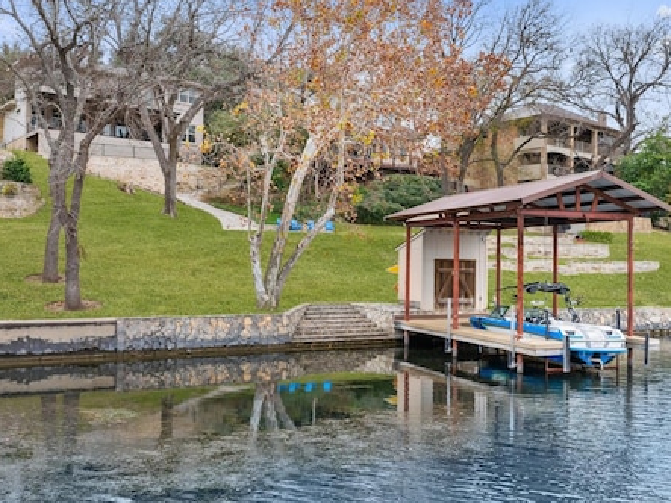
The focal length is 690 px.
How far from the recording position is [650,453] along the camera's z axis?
35.9 ft

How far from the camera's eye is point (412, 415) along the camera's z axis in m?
13.7

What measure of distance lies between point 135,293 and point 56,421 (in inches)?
439

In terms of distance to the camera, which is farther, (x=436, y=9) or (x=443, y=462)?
(x=436, y=9)

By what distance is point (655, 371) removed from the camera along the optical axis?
18.8m

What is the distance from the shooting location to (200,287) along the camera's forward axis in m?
25.5

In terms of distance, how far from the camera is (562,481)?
9652 mm

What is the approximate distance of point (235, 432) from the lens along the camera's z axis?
12318mm

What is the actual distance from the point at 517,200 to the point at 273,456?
10.1 m

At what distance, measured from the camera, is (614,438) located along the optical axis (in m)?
11.9

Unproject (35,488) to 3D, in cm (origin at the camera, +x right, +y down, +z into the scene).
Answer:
(-400, 317, 932)

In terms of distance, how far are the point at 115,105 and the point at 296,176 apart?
5.96 meters

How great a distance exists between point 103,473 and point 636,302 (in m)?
25.7

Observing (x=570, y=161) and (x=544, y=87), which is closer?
(x=544, y=87)

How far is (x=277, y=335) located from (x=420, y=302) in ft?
19.9

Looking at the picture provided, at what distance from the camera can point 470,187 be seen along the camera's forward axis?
59.8 metres

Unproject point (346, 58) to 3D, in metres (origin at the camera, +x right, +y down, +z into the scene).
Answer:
(0.34, -5.99, 21.44)

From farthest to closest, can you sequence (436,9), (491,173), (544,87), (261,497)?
(491,173) > (544,87) > (436,9) > (261,497)

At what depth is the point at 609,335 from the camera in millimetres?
17943

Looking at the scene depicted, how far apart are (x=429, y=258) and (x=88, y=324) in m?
12.1

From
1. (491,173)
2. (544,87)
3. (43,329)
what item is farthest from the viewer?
(491,173)

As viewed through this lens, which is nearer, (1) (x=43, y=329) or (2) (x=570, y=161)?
(1) (x=43, y=329)

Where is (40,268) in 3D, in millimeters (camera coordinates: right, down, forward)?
(-10794, 640, 25584)
